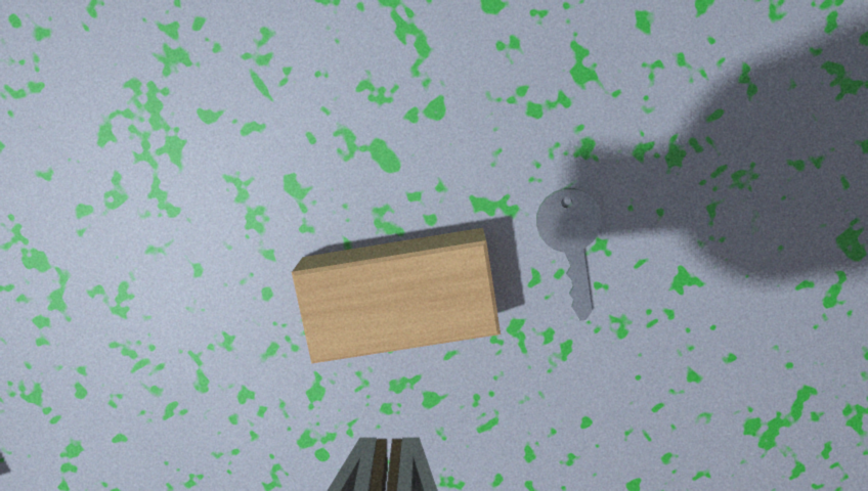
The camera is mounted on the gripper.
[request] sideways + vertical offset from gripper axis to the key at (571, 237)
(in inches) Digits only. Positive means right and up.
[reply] (+2.3, +0.5)
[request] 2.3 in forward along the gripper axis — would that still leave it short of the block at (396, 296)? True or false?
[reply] true
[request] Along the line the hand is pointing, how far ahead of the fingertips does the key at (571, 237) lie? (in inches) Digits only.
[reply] 4.6
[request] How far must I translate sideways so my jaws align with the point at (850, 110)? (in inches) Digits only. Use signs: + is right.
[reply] +6.0
